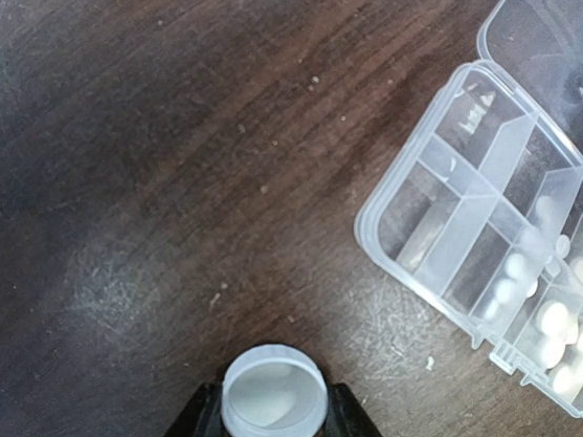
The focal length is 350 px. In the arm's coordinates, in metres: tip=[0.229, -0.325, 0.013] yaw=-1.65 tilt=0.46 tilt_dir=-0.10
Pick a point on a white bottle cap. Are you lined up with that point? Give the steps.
White bottle cap: at (275, 393)
Going straight down, the gripper lands at: (274, 400)
Offset right in the image ≈ 0.000 m
Offset up in the image ≈ 0.004 m
Image right, in the arm's axes = (cos(yaw), sin(yaw)) = (cos(-1.65), sin(-1.65)) = (-0.079, -0.997)
Image up, in the arm's axes = (-sin(yaw), cos(yaw)) = (0.997, -0.079)
Move = offset right × image right + offset up × image up = 0.000 × (-0.079, -0.997) + 0.004 × (0.997, -0.079) = (0.004, 0.000) m
Goal = tip + move = (0.229, -0.325) + (0.004, 0.000) = (0.233, -0.325) m
Length of the move = √(0.004² + 0.000²) = 0.004 m
Lined up (within 0.02 m)? 0.004 < 0.02, so yes
